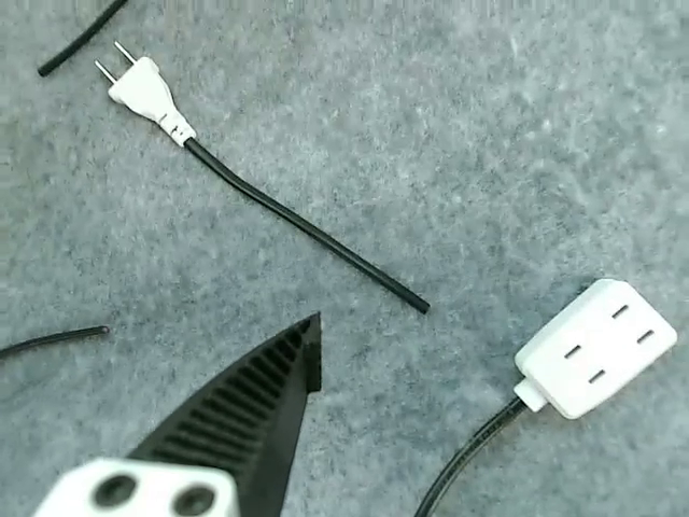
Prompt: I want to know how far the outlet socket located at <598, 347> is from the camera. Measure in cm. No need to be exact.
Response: It's about 17 centimeters away.

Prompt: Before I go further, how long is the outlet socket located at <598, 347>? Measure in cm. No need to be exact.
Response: Roughly 6 centimeters at its longest.

